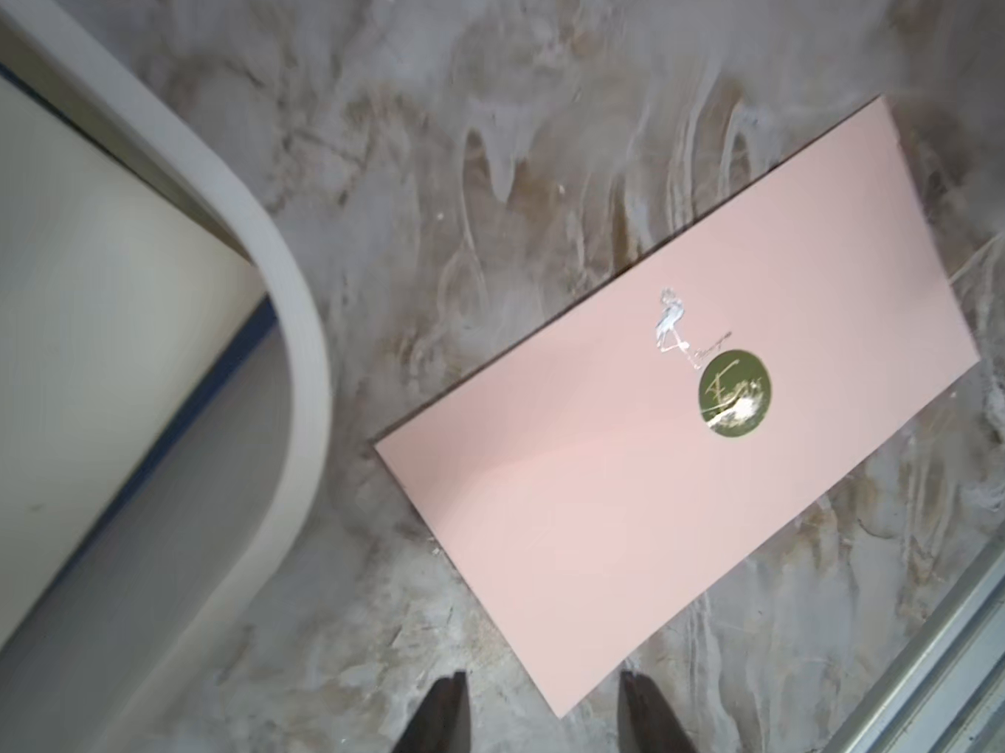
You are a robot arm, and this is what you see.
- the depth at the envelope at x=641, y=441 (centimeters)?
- 17.9 cm
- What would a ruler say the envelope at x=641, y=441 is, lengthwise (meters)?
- 0.226 m
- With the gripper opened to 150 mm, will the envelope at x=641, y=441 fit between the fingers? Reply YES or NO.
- YES
